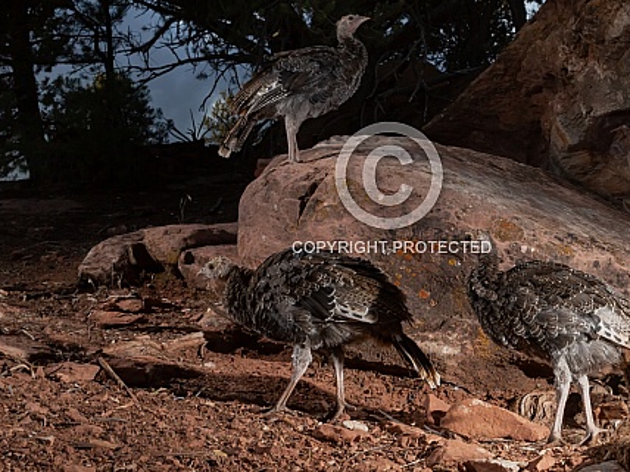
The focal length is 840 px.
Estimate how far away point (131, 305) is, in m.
5.62
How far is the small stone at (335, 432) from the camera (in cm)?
338.5
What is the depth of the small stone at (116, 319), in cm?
530.5
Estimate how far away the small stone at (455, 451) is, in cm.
316.0
